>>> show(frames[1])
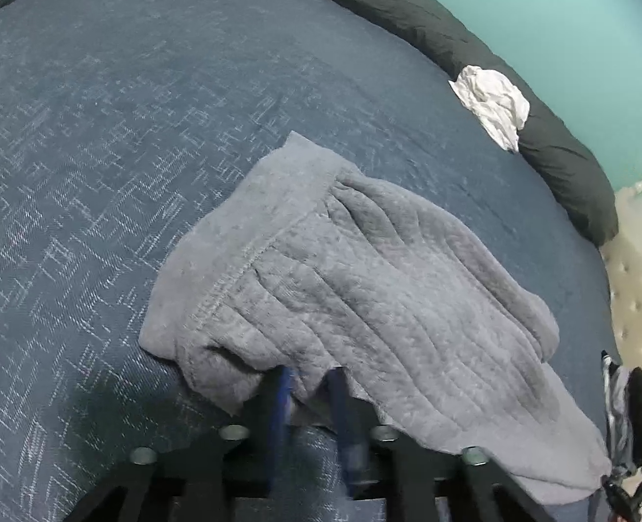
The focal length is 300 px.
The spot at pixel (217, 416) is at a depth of 12 centimeters.
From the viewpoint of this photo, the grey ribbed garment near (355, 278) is 13 centimeters away.
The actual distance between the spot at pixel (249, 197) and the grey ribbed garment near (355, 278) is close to 7 centimeters.
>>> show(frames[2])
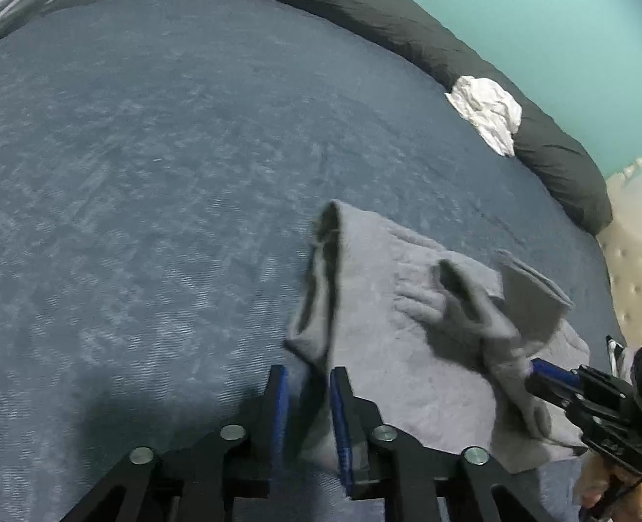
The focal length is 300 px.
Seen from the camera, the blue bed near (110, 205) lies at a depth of 15 centimeters.
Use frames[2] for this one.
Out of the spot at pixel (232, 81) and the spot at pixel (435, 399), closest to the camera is the spot at pixel (435, 399).
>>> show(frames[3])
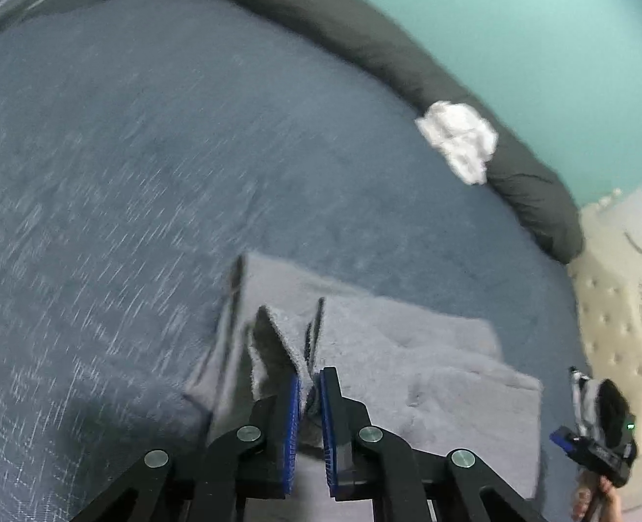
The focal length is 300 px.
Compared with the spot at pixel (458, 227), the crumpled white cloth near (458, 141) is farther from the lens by 23 centimeters.
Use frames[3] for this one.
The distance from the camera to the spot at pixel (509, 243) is 80 centimeters.
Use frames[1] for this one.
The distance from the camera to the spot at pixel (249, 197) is 15 centimeters.
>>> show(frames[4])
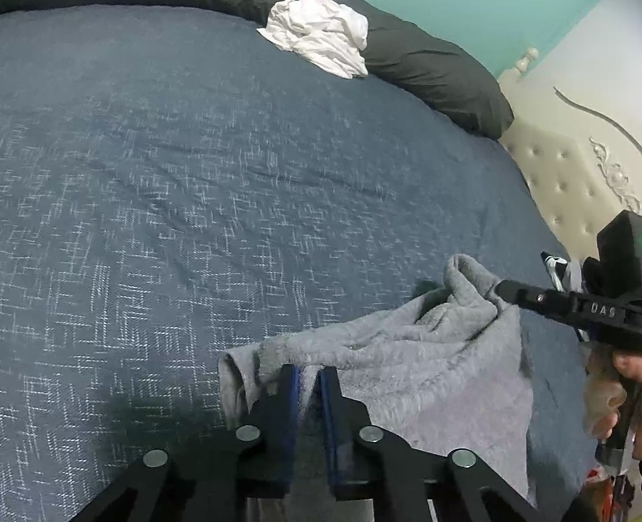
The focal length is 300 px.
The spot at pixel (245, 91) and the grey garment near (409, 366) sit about 37 centimeters from each other.
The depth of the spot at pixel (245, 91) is 35 centimeters.
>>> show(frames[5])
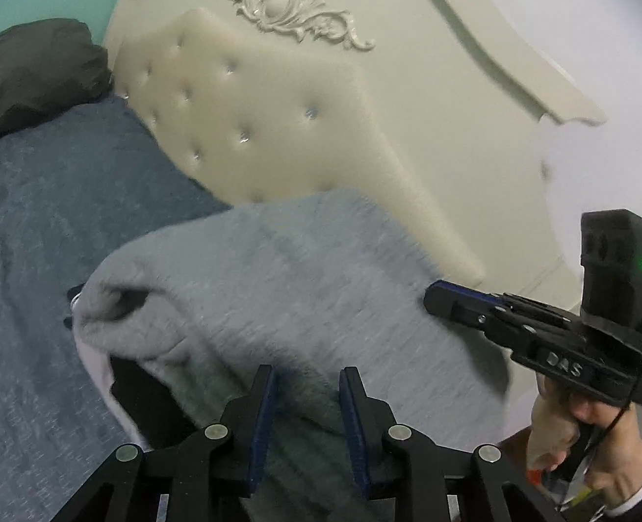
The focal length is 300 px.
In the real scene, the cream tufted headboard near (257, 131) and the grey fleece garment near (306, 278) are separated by 39 centimeters, point to point.
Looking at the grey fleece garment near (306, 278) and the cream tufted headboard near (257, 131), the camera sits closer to the grey fleece garment.
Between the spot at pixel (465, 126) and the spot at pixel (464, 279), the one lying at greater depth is the spot at pixel (464, 279).
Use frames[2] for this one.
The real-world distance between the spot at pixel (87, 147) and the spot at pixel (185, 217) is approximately 10 centimeters.
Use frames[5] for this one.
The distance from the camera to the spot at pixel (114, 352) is 14 centimeters.
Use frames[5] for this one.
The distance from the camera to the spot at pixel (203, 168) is 56 centimeters.
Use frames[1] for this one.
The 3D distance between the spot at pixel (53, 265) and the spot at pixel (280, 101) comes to 23 centimeters.
